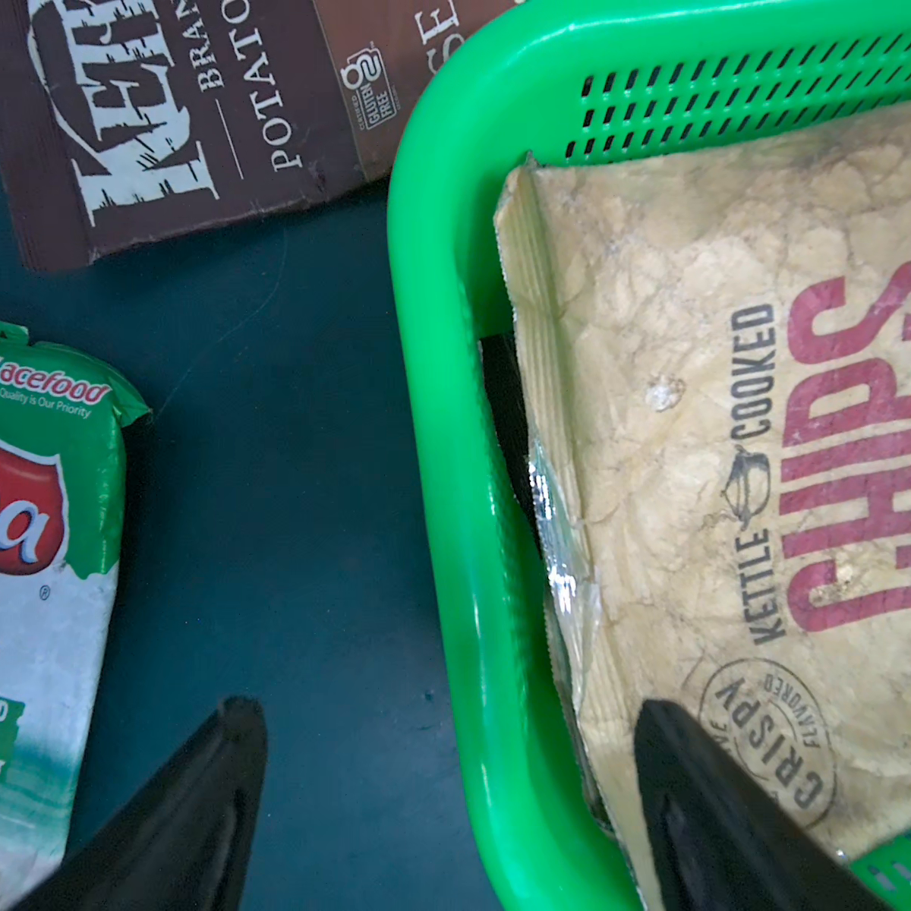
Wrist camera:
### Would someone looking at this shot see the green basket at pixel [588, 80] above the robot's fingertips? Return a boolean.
True.

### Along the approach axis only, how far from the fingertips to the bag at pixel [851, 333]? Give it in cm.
8.7 cm in the pointing direction.

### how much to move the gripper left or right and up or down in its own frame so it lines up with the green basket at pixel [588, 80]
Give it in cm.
Move 4.4 cm right and 11.1 cm up.

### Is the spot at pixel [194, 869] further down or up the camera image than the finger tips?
The spot at pixel [194, 869] is further down in the camera image.

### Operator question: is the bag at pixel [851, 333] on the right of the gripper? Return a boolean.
true

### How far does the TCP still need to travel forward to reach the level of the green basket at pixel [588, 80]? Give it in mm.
About 131 mm along the axis.

